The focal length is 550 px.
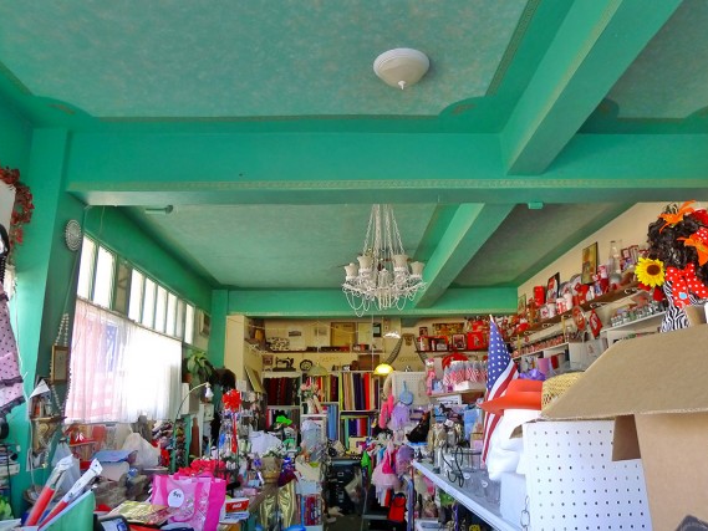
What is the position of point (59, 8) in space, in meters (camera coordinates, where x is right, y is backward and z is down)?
(-1.46, -2.76, -1.28)

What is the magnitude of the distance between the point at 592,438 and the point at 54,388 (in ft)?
11.4

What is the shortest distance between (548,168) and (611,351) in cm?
342

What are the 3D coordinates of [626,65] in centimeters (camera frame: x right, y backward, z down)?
(138, -278, -101)

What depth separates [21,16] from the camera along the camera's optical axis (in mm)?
2822

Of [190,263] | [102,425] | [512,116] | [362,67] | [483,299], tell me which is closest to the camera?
[362,67]

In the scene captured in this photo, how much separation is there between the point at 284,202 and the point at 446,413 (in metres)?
2.28

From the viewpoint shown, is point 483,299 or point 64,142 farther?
point 483,299

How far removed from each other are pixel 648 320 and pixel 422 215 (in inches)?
91.1

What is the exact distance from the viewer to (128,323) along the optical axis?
562cm

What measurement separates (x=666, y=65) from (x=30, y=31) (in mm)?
3593

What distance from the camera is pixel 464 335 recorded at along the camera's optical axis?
32.7ft

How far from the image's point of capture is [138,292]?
601 centimetres

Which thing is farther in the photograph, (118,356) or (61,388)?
(118,356)

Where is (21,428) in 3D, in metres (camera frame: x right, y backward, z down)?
(-2.01, -3.36, 0.99)

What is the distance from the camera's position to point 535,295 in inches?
302

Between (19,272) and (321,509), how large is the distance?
168 inches

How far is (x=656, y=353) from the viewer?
749 millimetres

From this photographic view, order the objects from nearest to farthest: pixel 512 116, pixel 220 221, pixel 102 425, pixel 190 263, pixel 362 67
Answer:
pixel 362 67 → pixel 512 116 → pixel 102 425 → pixel 220 221 → pixel 190 263

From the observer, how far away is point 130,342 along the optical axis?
18.5ft

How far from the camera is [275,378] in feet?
33.7

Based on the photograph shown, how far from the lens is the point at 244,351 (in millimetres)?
9147

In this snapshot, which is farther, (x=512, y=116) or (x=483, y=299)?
(x=483, y=299)
